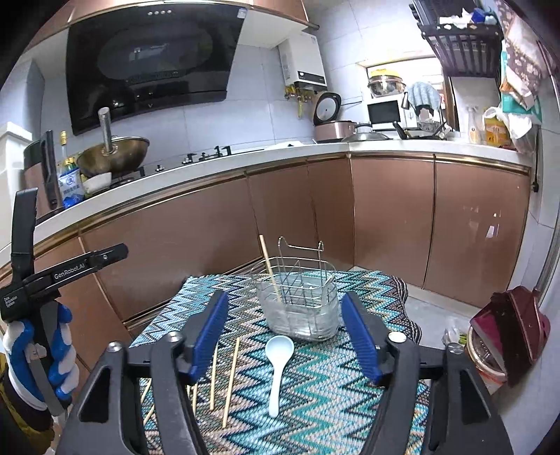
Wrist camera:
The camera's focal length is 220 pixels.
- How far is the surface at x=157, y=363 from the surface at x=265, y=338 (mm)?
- approx. 361mm
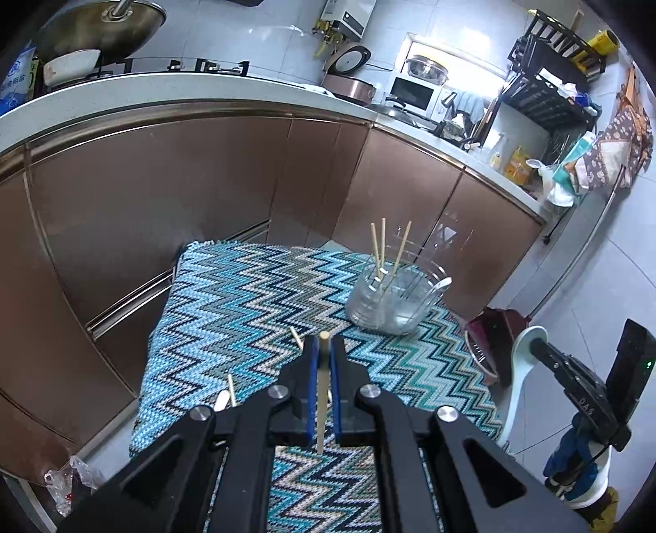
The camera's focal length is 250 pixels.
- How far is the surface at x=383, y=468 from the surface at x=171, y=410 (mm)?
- approx. 316mm
